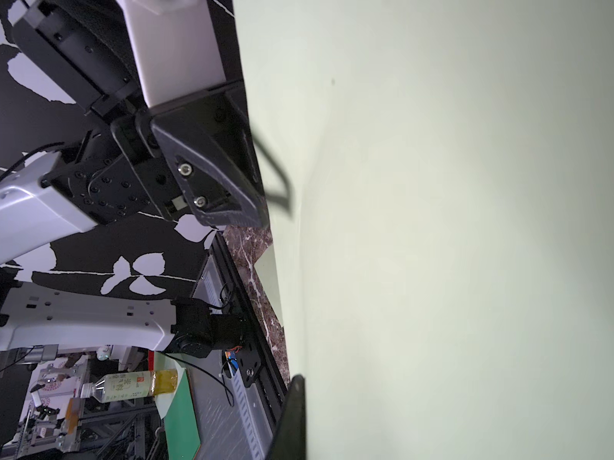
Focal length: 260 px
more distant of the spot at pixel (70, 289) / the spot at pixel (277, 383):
spot at pixel (70, 289)
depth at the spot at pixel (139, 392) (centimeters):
66.4
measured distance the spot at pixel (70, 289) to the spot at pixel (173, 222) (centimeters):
28.6
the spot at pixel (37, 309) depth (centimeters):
30.5
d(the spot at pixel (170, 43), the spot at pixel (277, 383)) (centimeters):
42.8
